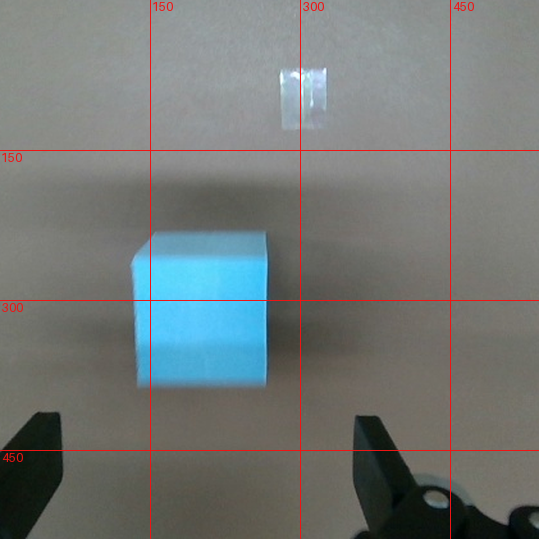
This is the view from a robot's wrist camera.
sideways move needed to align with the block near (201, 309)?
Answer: left by 0.8 centimetres
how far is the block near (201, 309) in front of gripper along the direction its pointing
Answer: 6.5 centimetres
